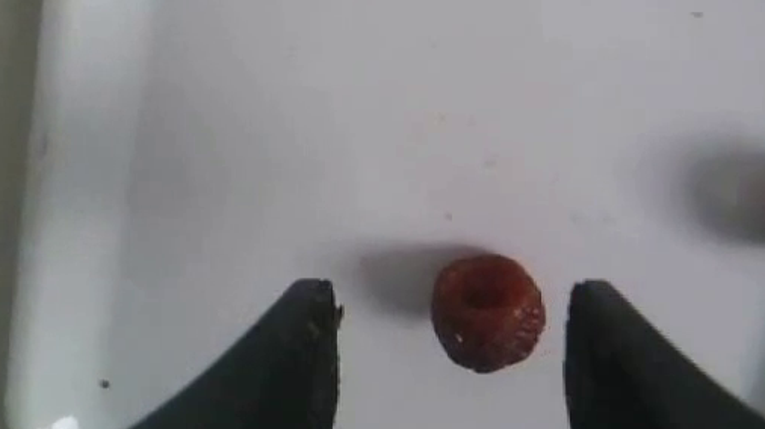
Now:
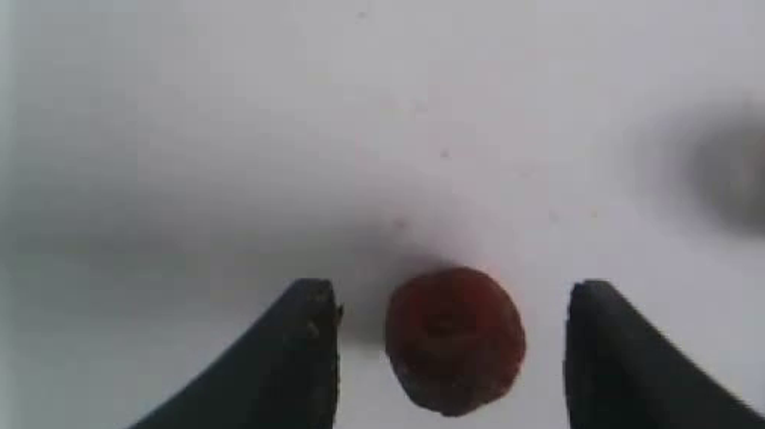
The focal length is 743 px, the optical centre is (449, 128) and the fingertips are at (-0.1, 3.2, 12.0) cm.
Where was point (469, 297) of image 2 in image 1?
[500, 278]
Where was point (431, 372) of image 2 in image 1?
[467, 336]
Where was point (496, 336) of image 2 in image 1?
[521, 310]
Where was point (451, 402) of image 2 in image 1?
[482, 362]
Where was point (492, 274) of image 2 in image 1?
[519, 261]
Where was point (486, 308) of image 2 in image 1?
[513, 288]
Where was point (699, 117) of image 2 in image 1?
[695, 143]
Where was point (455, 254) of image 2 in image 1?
[491, 243]
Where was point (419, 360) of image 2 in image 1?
[460, 324]
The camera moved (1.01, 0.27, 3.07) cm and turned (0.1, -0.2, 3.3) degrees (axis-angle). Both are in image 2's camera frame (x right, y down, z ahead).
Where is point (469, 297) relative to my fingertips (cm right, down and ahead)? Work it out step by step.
Match in image 1: (500, 278)
Lens distortion: small
Corrected for the turn = (500, 278) rotated by (-0.1, 0.2, -3.3) degrees = (511, 276)
Parallax in x = 511 - 469 = 42 px
Pixels from centre = 511 - 449 = 62 px
Depth = (focal length · move right - pixels from centre · move ahead) / parallax = (743 · 1.01 - 62 · 3.07) / 42 = (750.43 - 190.34) / 42 = 560.09 / 42 = 13.3 cm
Right of the camera = (x - centre x) · depth / focal length = (469 - 449) · 13.3 / 743 = 0.4 cm
Down from the camera = (y - centre y) · depth / focal length = (297 - 128) · 13.3 / 743 = 3.0 cm
From the fingertips = (right, down, depth) - fingertips = (0.4, 3.0, 13.3) - (-0.1, 3.2, 12.0) = (0.5, -0.2, 1.3) cm
Between the fingers? maybe
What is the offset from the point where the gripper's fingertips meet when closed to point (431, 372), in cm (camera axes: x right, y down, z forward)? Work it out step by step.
Match in image 1: (467, 336)
Lens distortion: small
Corrected for the turn = (467, 336) rotated by (-0.1, 0.2, -3.3) degrees = (482, 336)
Parallax in x = 482 - 431 = 51 px
Pixels from centre = 482 - 449 = 33 px
Depth = (focal length · move right - pixels from centre · move ahead) / parallax = (743 · 1.01 - 33 · 3.07) / 51 = (750.43 - 101.31) / 51 = 649.12 / 51 = 12.7 cm
Right of the camera = (x - centre x) · depth / focal length = (431 - 449) · 12.7 / 743 = -0.3 cm
Down from the camera = (y - centre y) · depth / focal length = (372 - 128) · 12.7 / 743 = 4.2 cm
From the fingertips = (right, down, depth) - fingertips = (-0.3, 4.2, 12.7) - (-0.1, 3.2, 12.0) = (-0.2, 1.0, 0.7) cm
Between the fingers? maybe
